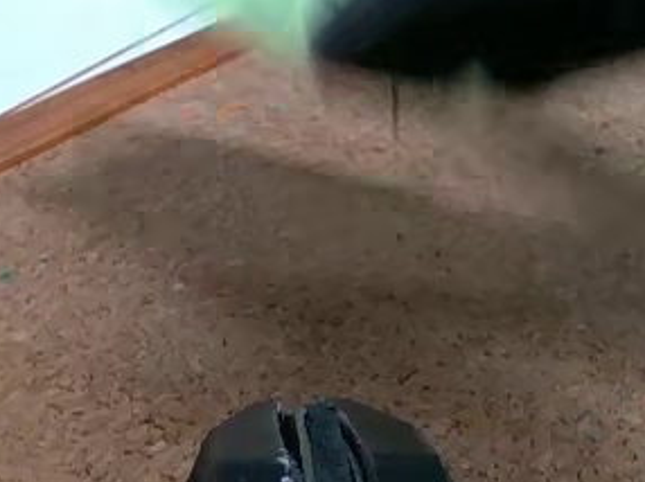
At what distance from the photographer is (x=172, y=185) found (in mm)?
187

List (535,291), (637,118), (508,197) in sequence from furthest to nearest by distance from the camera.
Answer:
1. (637,118)
2. (508,197)
3. (535,291)

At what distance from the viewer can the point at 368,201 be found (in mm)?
181

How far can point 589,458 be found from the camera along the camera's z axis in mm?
122

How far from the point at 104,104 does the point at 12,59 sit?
0.077 metres

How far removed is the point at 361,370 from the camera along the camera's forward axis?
5.41 inches

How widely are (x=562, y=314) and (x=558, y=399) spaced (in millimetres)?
21

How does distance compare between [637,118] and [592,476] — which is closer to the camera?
[592,476]

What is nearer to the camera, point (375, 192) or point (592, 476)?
point (592, 476)

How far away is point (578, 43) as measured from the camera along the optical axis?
0.125 metres

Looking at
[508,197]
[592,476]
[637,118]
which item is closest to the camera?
[592,476]

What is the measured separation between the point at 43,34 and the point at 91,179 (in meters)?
0.127

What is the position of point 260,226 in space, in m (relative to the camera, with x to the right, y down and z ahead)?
(-0.012, -0.003, 0.173)

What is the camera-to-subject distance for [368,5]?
13.2 centimetres

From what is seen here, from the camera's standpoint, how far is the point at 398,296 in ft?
0.505

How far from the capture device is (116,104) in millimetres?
217

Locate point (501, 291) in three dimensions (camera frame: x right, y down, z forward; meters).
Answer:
(0.031, 0.009, 0.155)

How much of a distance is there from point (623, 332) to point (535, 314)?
0.014 metres

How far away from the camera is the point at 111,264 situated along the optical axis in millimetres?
163

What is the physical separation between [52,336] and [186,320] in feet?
0.075

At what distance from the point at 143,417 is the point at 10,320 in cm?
3.6

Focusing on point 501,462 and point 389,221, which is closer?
point 501,462

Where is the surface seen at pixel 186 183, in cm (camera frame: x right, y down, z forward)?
(-2.9, -1.2, 18.8)
